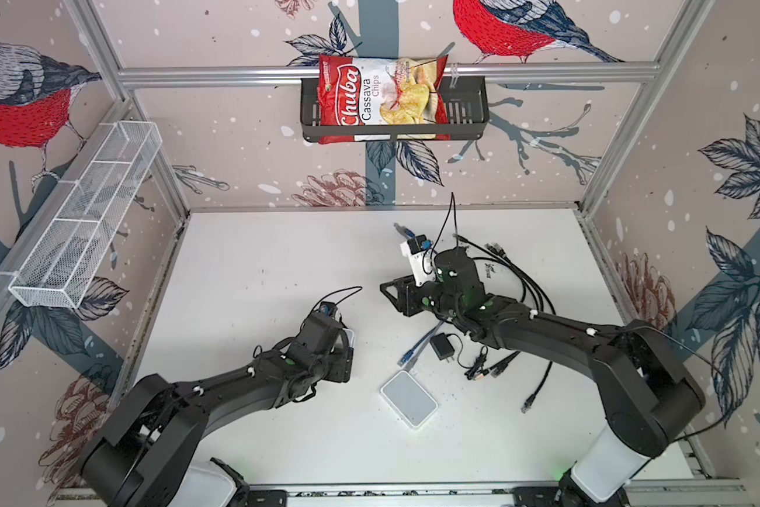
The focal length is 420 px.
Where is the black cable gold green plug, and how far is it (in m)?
(490, 248), 1.142 m
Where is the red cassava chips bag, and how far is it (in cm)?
(352, 89), 90.7 cm
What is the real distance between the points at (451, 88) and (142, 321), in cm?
93.7
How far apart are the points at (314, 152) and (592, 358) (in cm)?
87.2
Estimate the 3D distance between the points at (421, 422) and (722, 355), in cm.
58.8
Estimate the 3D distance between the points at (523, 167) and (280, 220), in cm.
71.9
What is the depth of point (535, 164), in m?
1.190
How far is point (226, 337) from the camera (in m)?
0.983
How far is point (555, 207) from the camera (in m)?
1.282
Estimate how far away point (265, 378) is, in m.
0.596
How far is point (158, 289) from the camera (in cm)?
113.0
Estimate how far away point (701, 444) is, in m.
0.864
